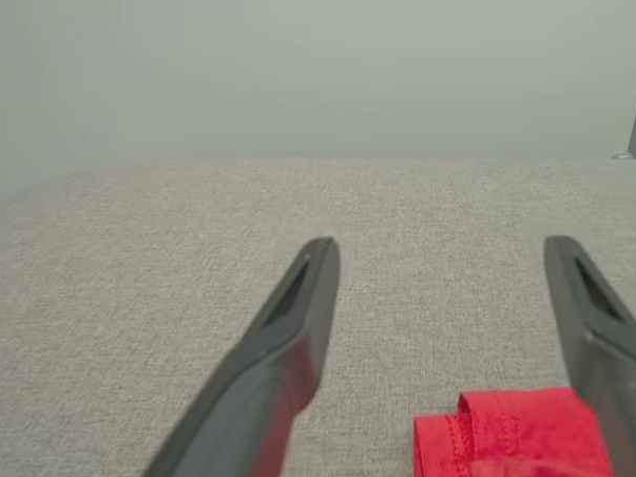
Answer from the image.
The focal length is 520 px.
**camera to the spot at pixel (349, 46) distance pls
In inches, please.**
26 inches.

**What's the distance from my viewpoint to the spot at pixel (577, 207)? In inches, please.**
13 inches.

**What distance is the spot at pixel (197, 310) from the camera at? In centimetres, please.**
29 centimetres.

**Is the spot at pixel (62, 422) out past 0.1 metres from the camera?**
Yep.

